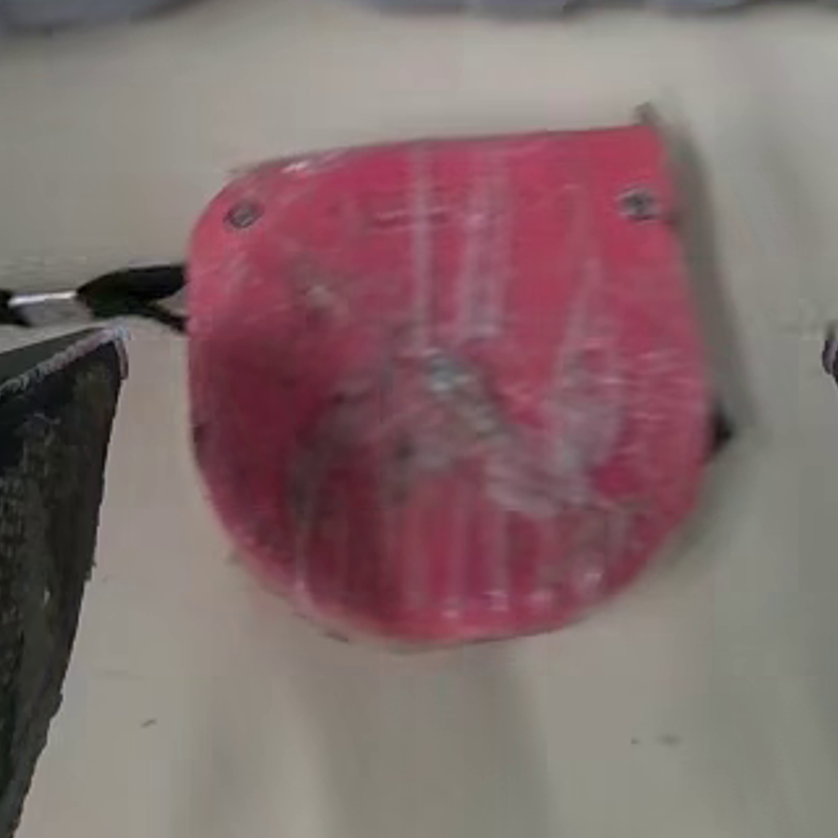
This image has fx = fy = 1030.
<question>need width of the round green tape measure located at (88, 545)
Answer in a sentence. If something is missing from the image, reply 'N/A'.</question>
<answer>N/A</answer>
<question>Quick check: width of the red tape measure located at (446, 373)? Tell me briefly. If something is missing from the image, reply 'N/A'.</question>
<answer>About 6.1cm.</answer>
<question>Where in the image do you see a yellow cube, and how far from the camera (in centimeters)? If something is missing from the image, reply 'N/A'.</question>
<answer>N/A</answer>
